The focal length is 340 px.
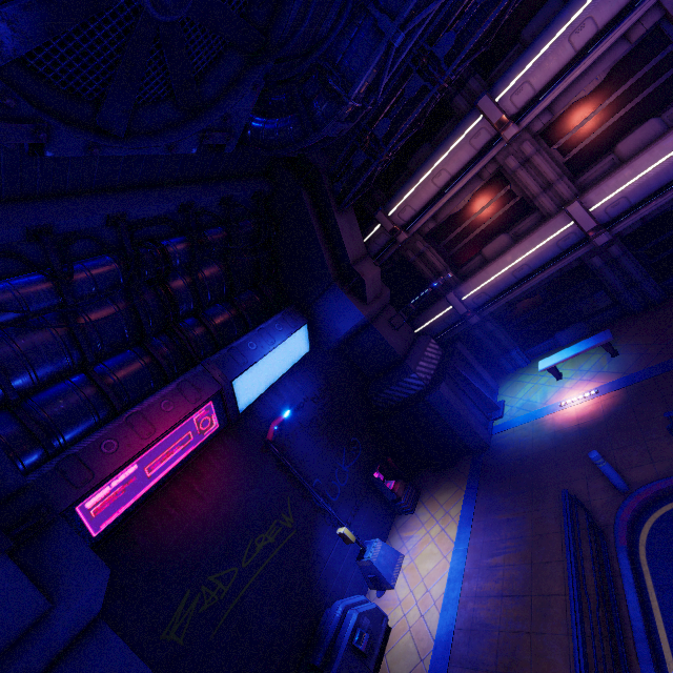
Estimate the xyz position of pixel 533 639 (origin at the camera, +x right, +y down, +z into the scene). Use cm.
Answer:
(377, 580, 643)

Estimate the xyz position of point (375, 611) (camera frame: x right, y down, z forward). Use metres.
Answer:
(1.03, 7.18, 8.79)

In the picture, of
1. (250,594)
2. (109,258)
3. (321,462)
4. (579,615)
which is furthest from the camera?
(321,462)

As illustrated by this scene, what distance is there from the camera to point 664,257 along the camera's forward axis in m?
11.6

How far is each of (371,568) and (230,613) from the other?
4.18 m

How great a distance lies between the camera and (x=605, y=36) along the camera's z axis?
949 cm

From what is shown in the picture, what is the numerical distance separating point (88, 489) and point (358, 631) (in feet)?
23.2

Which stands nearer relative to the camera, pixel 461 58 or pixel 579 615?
pixel 579 615

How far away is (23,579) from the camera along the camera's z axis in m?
4.30

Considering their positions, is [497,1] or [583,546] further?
[497,1]

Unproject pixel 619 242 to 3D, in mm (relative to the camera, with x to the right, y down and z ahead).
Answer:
(9797, -3254, 11633)

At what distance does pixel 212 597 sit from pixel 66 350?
271 inches

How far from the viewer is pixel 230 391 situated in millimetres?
10469

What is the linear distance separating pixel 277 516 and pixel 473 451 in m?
7.41

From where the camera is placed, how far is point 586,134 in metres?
11.2

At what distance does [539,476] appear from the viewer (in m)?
9.45

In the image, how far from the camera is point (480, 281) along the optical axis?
535 inches

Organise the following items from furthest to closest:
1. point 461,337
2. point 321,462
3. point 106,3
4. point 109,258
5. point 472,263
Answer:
point 461,337 > point 472,263 > point 321,462 > point 109,258 > point 106,3

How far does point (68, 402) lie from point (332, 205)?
9.74m

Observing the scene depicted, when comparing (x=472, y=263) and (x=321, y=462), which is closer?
(x=321, y=462)

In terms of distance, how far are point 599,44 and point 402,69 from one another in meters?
5.63

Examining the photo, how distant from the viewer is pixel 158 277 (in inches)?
359

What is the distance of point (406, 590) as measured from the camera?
9.62 m
